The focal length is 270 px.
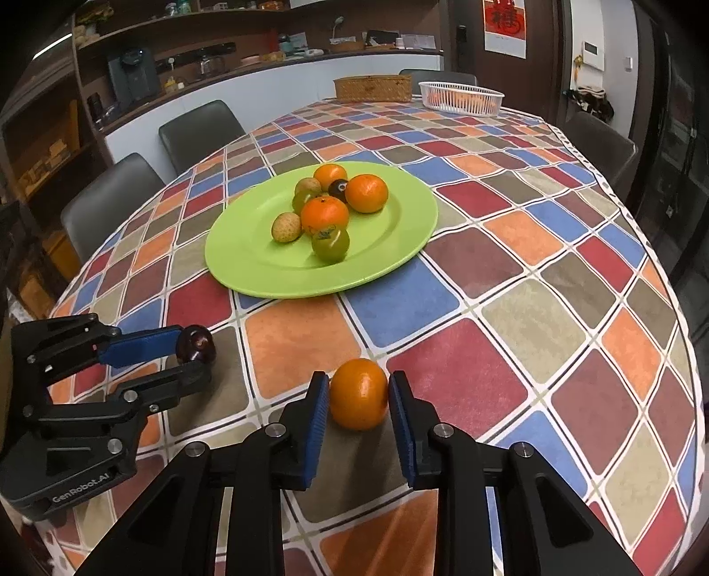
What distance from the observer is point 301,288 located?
17.6 centimetres

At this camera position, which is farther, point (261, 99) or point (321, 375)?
point (261, 99)

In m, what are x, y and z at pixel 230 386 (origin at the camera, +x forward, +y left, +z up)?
(0.155, 0.081, -0.051)

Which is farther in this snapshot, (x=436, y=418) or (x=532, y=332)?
(x=532, y=332)

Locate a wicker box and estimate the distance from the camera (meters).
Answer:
[373, 89], 0.683 meters

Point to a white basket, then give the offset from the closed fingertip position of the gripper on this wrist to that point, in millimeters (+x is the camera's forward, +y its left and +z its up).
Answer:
(461, 96), offset (407, -273, 596)

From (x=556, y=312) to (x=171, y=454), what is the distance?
28.4 cm

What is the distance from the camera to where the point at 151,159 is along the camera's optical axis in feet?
2.317

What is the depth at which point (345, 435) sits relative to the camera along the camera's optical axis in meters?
0.132

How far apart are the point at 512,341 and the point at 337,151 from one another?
37.8 cm

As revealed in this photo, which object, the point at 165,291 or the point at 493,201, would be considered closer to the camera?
the point at 165,291

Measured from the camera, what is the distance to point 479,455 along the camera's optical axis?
0.065 metres

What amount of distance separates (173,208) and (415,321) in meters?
0.421

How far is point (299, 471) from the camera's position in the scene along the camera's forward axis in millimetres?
66

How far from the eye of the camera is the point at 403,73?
2.920 feet

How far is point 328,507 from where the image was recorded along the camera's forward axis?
10.8cm

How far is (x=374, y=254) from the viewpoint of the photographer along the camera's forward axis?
0.197m

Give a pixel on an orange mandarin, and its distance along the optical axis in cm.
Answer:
(359, 394), 11.6 cm

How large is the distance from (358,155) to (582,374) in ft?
1.266

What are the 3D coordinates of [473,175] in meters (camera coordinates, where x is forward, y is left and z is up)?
(0.305, -0.150, 0.169)
